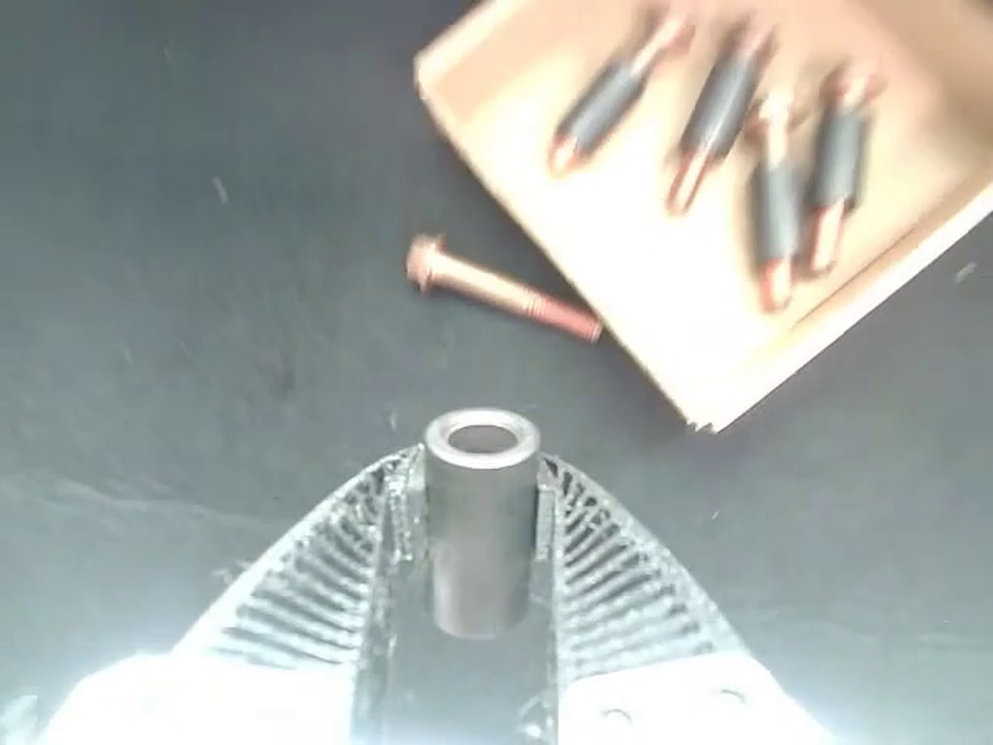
**Compared to 0.8 centimetres, is the grey sleeve wider?
Options: No | Yes**
Yes

**Distance of the grey sleeve located at x=478, y=544 relative to the box located at x=652, y=264?
Options: 25.5 centimetres | 16.2 centimetres**
16.2 centimetres

**Pick the nearer of the grey sleeve and the box.
Options: the grey sleeve | the box**
the grey sleeve

